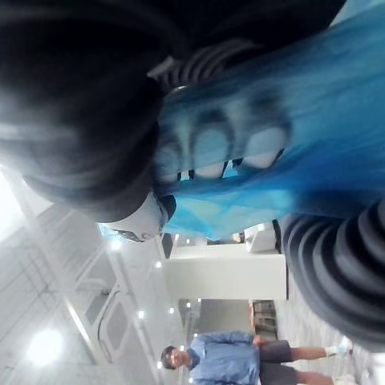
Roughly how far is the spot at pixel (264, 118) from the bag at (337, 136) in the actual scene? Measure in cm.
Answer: 3.9 cm
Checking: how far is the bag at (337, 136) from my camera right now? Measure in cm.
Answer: 11.7 cm
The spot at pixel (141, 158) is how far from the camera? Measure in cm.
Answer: 7.6 cm
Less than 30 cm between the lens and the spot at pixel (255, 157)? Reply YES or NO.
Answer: YES
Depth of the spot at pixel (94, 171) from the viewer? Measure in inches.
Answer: 2.6 in
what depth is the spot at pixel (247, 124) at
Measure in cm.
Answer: 10.1 cm
